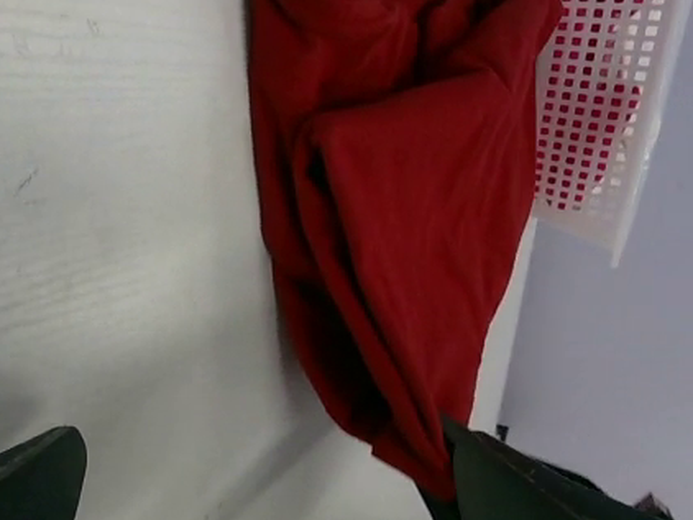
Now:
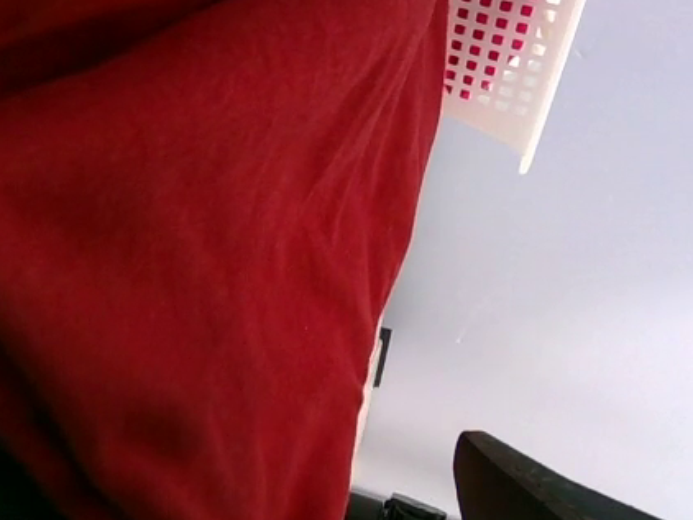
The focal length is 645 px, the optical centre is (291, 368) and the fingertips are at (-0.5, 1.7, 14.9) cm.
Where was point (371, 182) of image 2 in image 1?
[483, 219]
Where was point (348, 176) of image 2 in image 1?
[467, 204]
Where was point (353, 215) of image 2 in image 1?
[471, 234]
